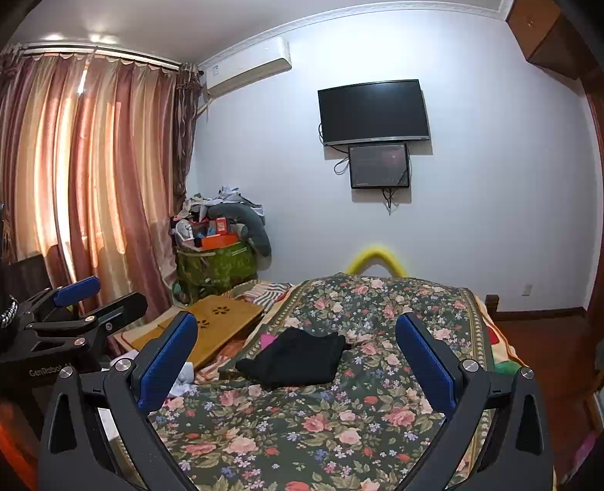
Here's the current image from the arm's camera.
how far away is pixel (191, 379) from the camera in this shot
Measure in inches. 22.9 inches.
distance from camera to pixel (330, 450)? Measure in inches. 10.2 inches.
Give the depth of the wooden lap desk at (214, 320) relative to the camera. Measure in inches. 35.1 inches.
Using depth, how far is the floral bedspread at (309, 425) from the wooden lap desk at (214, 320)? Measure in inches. 26.4 inches.
